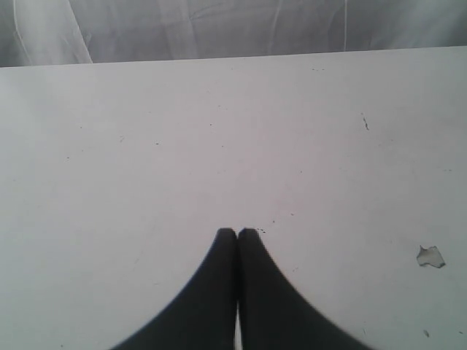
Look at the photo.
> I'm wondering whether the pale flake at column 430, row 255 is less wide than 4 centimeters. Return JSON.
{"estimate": true}
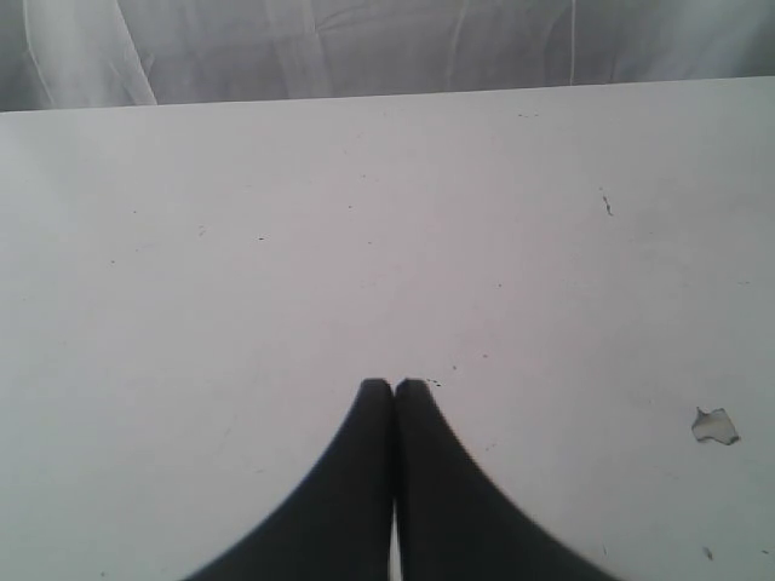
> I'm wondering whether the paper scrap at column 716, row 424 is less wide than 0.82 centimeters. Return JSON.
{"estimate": false}
